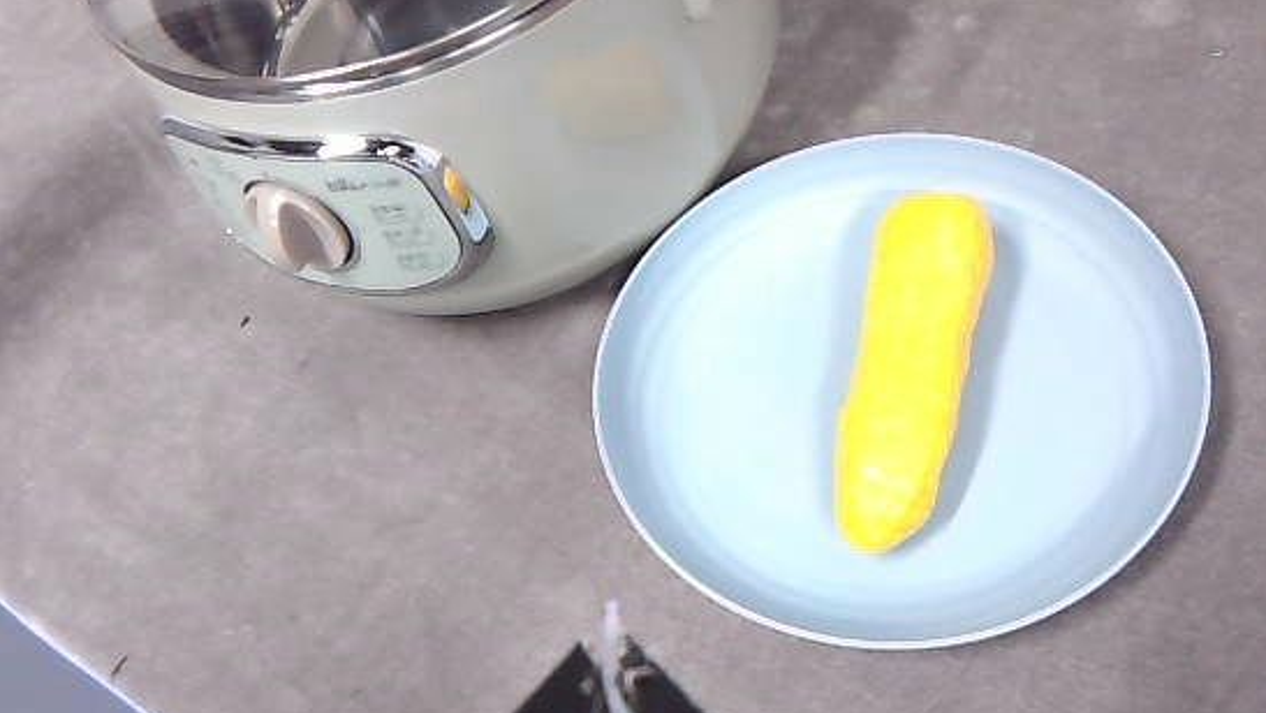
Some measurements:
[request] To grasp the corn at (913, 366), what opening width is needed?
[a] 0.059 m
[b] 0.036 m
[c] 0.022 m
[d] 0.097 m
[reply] b
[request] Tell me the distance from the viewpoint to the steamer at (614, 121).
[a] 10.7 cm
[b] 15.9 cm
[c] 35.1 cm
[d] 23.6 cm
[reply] c
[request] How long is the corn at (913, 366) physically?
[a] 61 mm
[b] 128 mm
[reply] b
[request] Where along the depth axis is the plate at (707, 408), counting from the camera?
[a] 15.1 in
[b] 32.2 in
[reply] a
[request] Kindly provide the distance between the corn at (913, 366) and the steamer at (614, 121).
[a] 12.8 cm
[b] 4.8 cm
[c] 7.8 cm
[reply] a
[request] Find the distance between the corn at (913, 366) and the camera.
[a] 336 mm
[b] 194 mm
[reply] a
